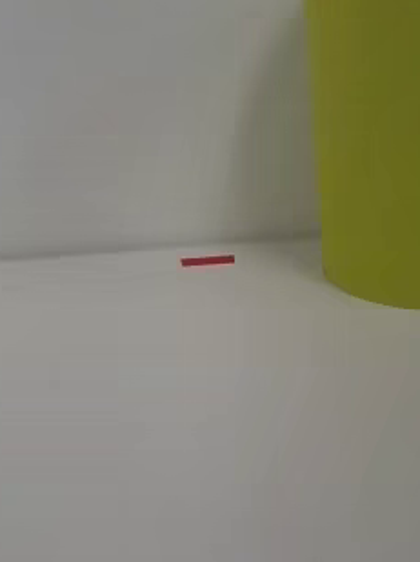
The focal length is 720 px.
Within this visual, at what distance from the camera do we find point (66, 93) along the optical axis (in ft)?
1.980

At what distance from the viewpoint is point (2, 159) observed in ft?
2.035

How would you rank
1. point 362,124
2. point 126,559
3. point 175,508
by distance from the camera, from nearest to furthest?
point 126,559 → point 175,508 → point 362,124

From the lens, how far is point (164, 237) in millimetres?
655

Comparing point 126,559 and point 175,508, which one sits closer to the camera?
point 126,559

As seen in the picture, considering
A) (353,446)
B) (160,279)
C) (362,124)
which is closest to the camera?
(353,446)

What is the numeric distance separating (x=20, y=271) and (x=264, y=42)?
0.277m

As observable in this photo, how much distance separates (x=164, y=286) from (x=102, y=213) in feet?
0.357

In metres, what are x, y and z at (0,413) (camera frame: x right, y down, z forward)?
(-0.122, 0.078, 0.409)

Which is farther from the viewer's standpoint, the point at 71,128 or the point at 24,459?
the point at 71,128

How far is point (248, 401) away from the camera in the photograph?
0.407m

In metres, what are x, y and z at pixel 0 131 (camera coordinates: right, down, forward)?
(-0.174, -0.122, 0.612)

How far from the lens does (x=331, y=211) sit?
1.751 feet

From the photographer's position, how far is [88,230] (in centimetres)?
64.8

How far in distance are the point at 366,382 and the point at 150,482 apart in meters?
0.149

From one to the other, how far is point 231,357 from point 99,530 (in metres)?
0.172

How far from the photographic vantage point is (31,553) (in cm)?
30.0

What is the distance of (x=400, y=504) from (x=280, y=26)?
41.1 centimetres

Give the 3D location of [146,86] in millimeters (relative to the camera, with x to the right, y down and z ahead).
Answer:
(-52, -156, 605)

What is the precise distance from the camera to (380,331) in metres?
0.480

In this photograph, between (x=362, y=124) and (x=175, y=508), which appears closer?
(x=175, y=508)

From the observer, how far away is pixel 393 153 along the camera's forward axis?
475mm

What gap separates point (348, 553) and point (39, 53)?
46.2cm
